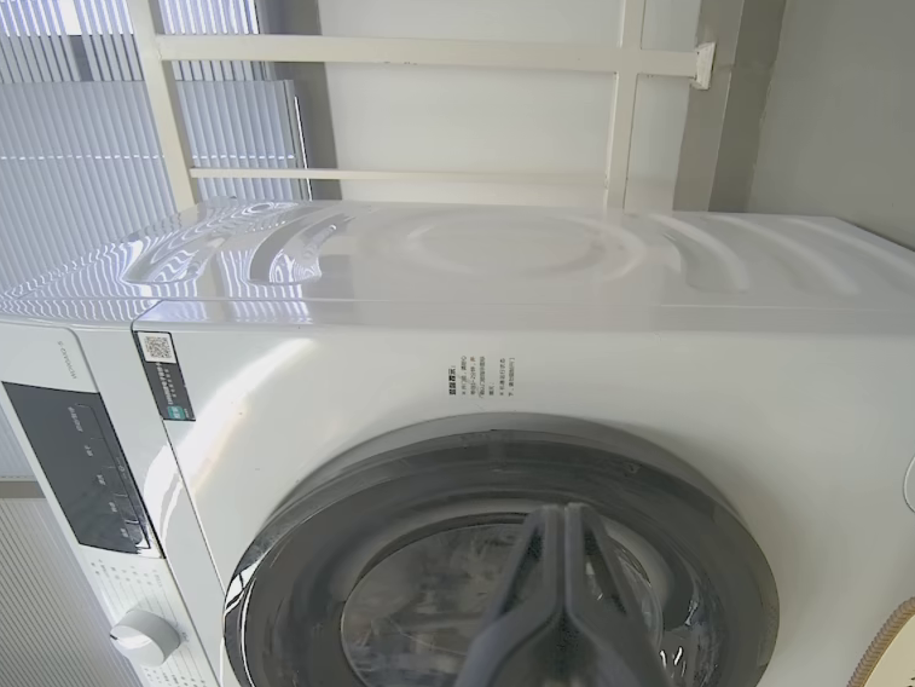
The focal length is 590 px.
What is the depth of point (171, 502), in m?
0.436
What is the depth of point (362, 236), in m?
0.535
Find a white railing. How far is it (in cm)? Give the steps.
Position in the image: (623, 61)
Edge pixels: (150, 100), (635, 100)
Size in pixels = 635 - 150 = 485 px
Real size ≈ 79.4 cm
Depth = focal length · real size / size in pixels = 590 · 79.4 / 485 = 96.6 cm
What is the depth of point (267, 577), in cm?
42.7
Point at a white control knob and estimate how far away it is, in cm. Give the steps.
Position in the image: (144, 638)
Edge pixels: (124, 617), (165, 658)
Size in pixels = √((165 - 124)² + (658 - 617)²) = 58 px
Real size ≈ 5.0 cm
Depth = focal length · real size / size in pixels = 590 · 5.0 / 58 = 50.9 cm
